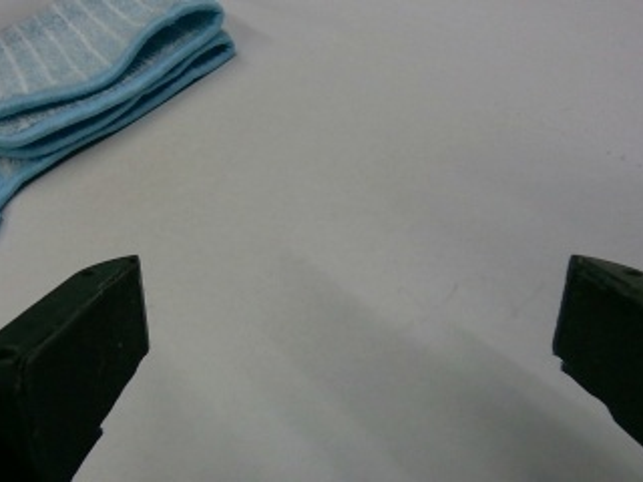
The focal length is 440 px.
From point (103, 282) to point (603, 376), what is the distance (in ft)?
0.298

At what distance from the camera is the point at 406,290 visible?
14.4 cm

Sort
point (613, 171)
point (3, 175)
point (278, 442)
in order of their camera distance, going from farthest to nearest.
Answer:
1. point (3, 175)
2. point (613, 171)
3. point (278, 442)

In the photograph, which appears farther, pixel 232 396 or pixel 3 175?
pixel 3 175

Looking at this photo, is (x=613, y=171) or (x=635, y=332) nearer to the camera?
(x=635, y=332)

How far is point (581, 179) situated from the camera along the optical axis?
157mm

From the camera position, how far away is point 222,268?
163mm

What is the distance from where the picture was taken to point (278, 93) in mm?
219

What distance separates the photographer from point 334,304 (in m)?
0.146

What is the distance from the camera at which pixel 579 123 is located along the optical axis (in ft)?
0.564

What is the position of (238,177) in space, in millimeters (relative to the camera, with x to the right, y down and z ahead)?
(-37, -28, 190)

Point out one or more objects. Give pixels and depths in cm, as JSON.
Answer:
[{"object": "cloth", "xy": [75, 65], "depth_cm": 22.6}]

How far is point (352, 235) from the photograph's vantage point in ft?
0.529

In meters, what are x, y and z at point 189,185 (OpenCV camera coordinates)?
(-0.059, -0.025, 0.192)

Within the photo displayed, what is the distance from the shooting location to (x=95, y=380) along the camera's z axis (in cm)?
6.9

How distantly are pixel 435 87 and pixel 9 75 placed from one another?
224 mm

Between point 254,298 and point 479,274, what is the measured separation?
0.250 ft

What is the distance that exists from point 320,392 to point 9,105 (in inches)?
8.08
